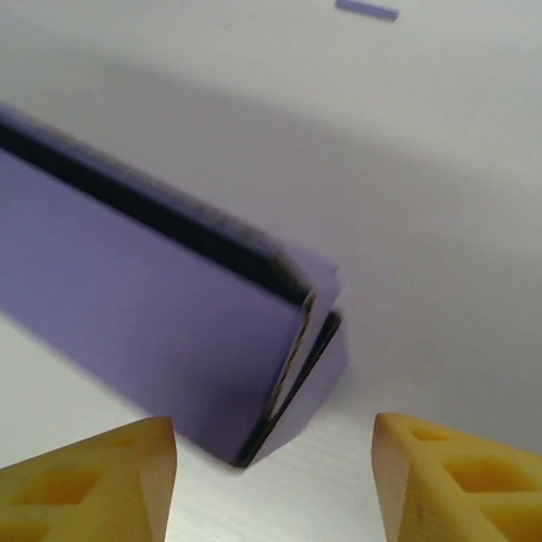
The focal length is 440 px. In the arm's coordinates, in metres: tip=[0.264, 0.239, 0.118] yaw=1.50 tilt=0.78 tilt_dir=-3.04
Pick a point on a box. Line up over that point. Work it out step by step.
Box: pixel (238, 373)
Going straight down, the gripper lands at: (275, 436)
Gap right in the picture ≈ -0.008 m
Gap up in the picture ≈ 0.013 m
Picture right, in the arm's axes = (cos(yaw), sin(yaw)) = (cos(1.50), sin(1.50)) = (0.071, 0.997)
Picture up, in the arm's axes = (-sin(yaw), cos(yaw)) = (-0.997, 0.071)
Move = gap right × picture right + gap up × picture up = -0.008 × (0.071, 0.997) + 0.013 × (-0.997, 0.071) = (-0.014, -0.007) m
New position = tip + move = (0.264, 0.239) + (-0.014, -0.007) = (0.250, 0.232) m
Length of the move = √((-0.014)² + (-0.007)²) = 0.016 m
Lined up before the move (within 0.02 m)? 0.016 < 0.02, so yes
